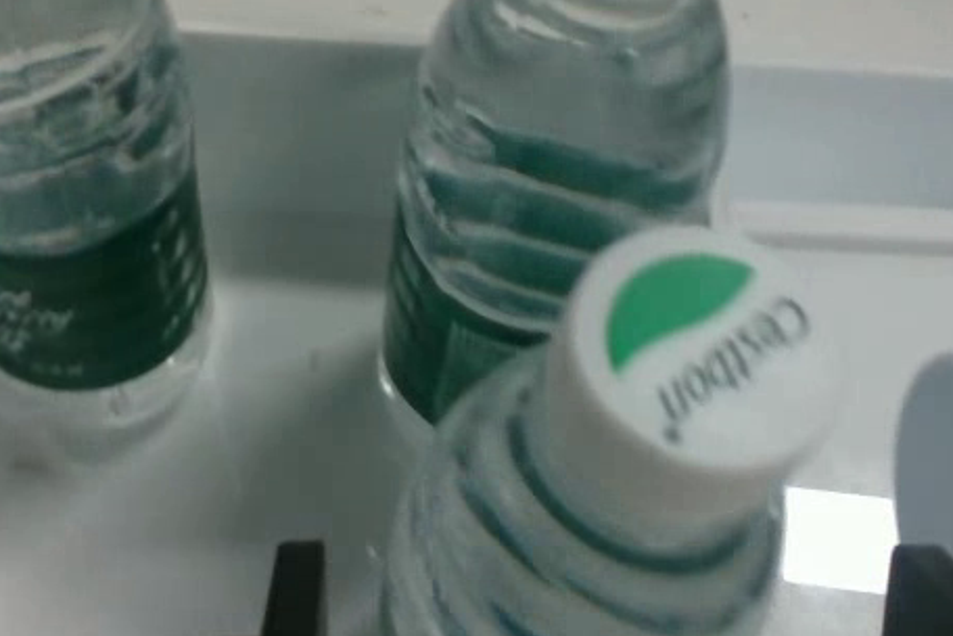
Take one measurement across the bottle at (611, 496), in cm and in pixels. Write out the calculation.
True size ≈ 5.1 cm
Edge pixels: (437, 435), (778, 555)
Size in pixels = sqrt((778 - 437)^2 + (555 - 435)^2) = 361 px
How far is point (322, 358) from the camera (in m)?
0.34
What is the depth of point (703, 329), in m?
0.14
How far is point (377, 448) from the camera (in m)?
0.33
